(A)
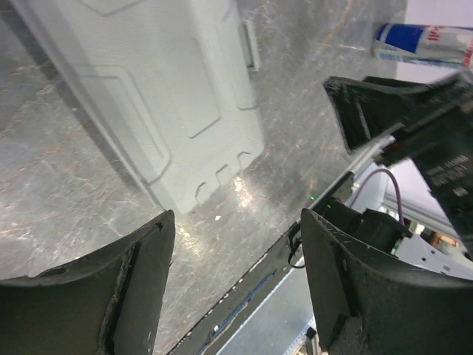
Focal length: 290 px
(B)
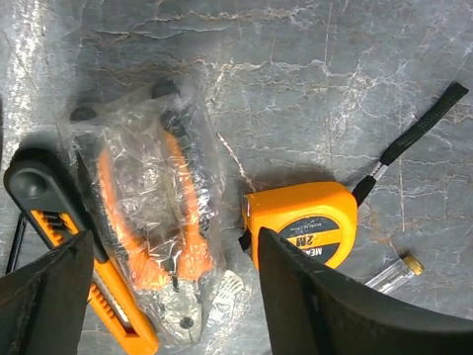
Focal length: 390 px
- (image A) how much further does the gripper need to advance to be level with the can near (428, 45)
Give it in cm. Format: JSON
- {"value_cm": 31.6}
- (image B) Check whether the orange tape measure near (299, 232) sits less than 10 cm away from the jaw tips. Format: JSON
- {"value": true}
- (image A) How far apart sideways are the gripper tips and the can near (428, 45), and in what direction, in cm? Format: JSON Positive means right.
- {"right_cm": 26.5}
